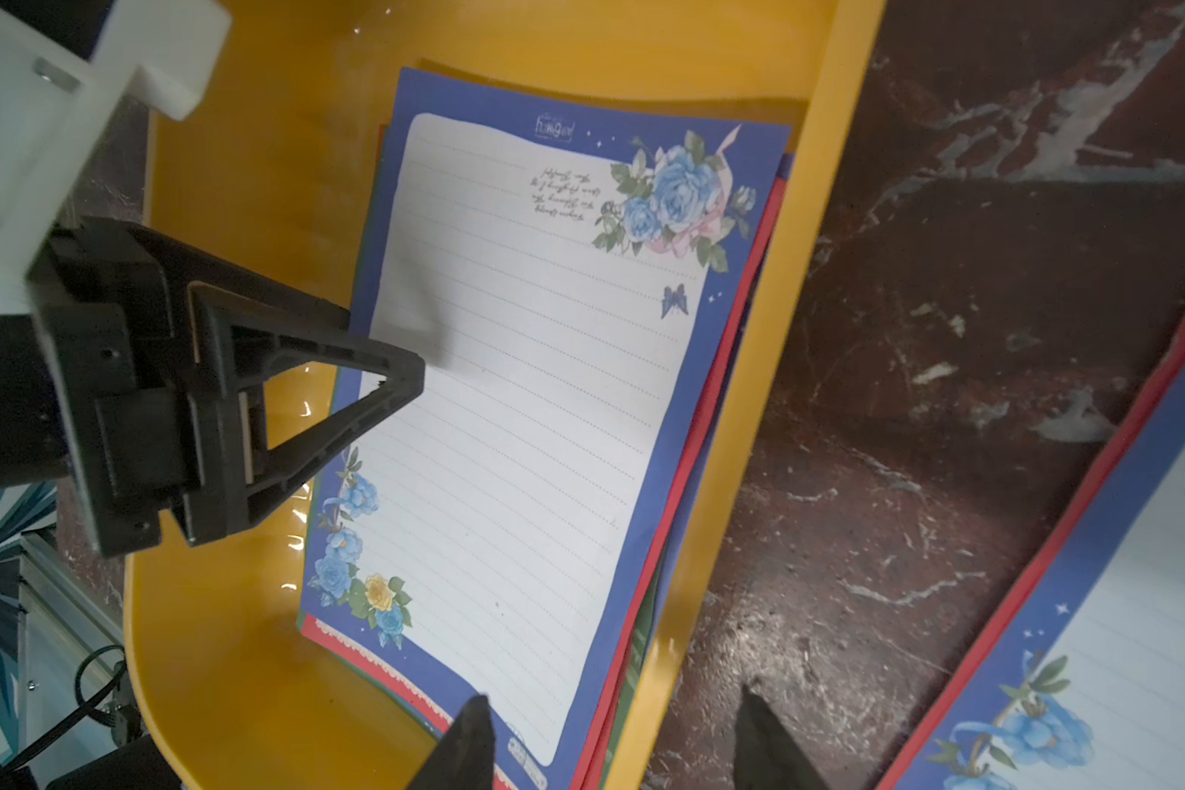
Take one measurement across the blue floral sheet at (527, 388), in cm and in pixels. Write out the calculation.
Actual span: about 25.7 cm
Edges: (440, 728), (599, 107)
Span in pixels = sqrt((599 - 440)^2 + (728 - 107)^2) = 641 px
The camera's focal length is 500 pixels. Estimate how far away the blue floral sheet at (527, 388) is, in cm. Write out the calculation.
Depth = focal length * actual span / span in pixels = 500 * 25.7 / 641 = 20.0 cm
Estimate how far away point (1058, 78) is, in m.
0.132
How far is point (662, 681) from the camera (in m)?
0.116
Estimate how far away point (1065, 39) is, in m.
0.130
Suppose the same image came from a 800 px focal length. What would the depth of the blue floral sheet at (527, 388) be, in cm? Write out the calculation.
Depth = focal length * actual span / span in pixels = 800 * 25.7 / 641 = 32.1 cm
